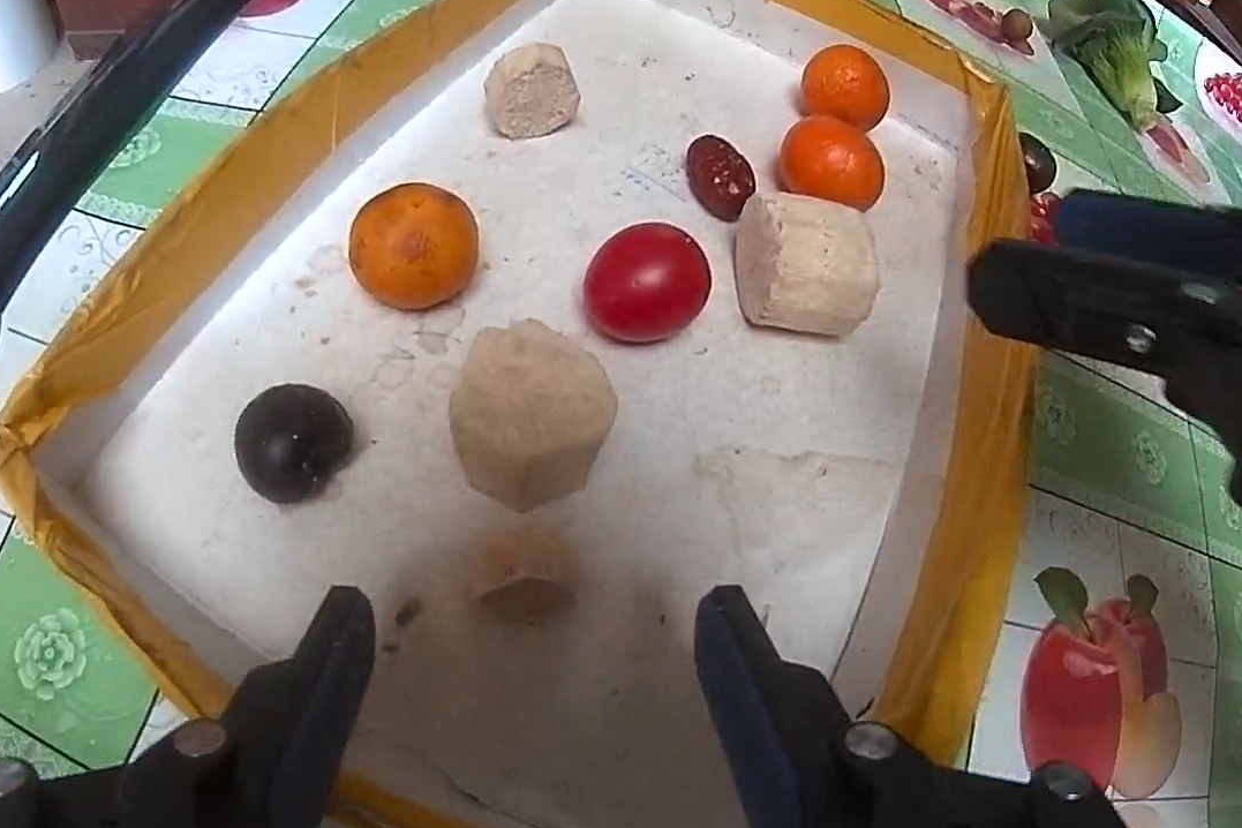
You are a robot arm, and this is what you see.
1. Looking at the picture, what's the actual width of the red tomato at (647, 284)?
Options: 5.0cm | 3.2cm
3.2cm
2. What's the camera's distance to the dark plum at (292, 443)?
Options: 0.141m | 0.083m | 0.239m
0.141m
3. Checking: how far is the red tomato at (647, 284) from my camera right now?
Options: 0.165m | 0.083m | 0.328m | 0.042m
0.165m
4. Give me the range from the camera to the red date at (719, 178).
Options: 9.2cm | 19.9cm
19.9cm
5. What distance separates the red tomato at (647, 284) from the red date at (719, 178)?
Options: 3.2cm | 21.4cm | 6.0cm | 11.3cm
6.0cm
